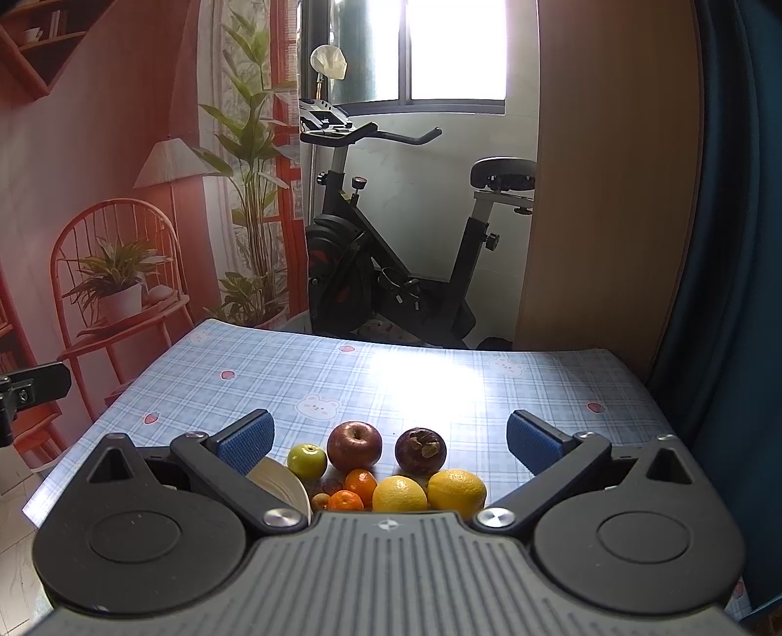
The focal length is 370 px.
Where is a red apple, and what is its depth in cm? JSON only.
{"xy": [355, 445], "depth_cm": 37.8}
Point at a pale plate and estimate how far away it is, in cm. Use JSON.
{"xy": [284, 485], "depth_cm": 36.0}
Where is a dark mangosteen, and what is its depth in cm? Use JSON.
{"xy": [421, 450], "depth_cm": 37.3}
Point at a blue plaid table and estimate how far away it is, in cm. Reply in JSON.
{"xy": [440, 382], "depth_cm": 54.7}
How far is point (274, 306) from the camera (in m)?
1.289
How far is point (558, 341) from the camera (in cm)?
63.7
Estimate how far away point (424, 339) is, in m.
1.139
